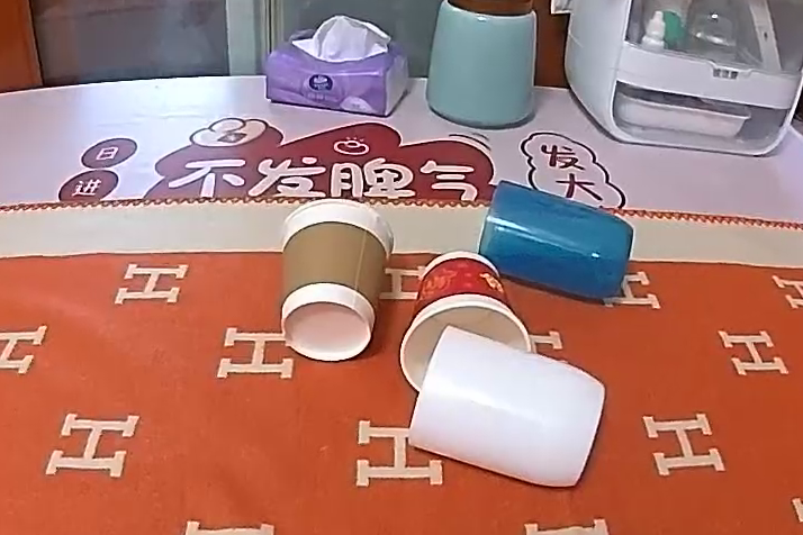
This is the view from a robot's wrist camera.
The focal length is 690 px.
Measure the width of the blue cup seen at (543, 239) from the image. (in centimeters)
Approximately 6.4cm
Width across the white cup seen at (494, 407), please. (in centimeters)
Approximately 6.3cm
closest to cam between the white cup seen at (494, 407) and the teal canister?
The white cup
what depth is the blue cup seen at (543, 239) at
(in centimeters)
Approximately 46.0cm
